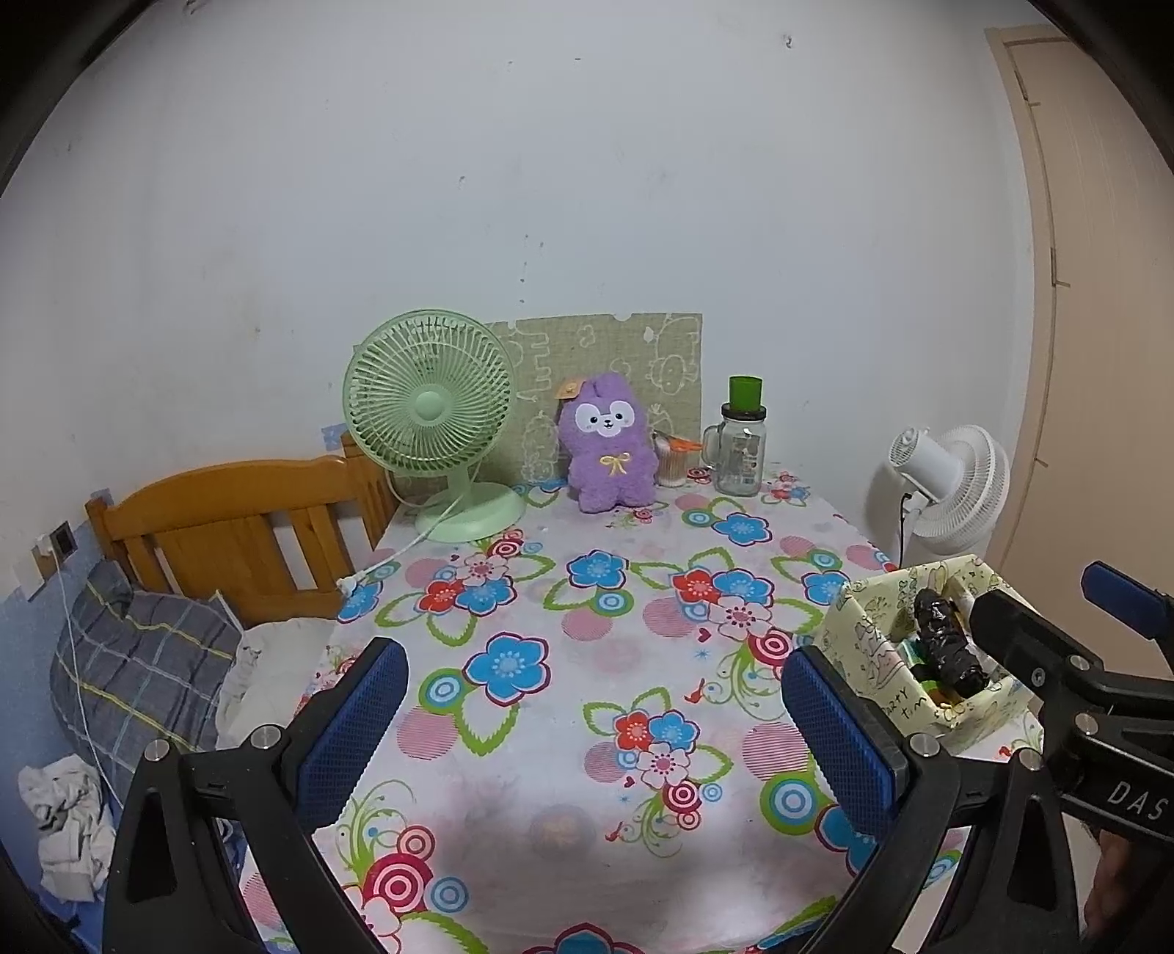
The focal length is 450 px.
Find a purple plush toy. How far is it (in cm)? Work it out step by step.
Pixel: (601, 425)
Endpoints: (568, 450), (648, 435)
Apparent span = √((648 − 568)² + (450 − 435)²) = 81 px
Real span ≈ 12.8 cm
Distance = focal length × real span / apparent span = 450 × 12.8 / 81 = 71.1 cm
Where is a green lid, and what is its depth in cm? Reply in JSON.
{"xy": [743, 389], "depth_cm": 64.7}
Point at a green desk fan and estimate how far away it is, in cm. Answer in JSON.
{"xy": [430, 379], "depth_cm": 49.3}
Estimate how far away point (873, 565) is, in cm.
51.4
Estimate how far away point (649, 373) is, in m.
0.755
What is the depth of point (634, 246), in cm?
65.2
